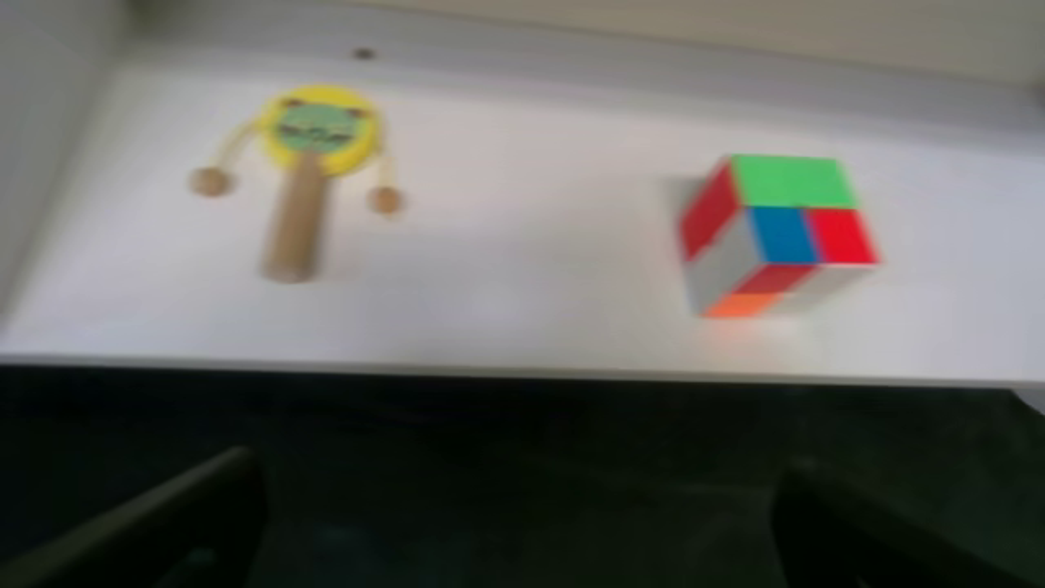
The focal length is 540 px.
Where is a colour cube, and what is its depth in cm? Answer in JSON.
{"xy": [778, 234], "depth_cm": 19.2}
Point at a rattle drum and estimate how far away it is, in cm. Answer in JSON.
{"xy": [311, 164], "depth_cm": 22.5}
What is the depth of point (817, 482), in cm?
8.8
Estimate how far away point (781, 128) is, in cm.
28.6
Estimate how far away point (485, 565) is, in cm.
25.5
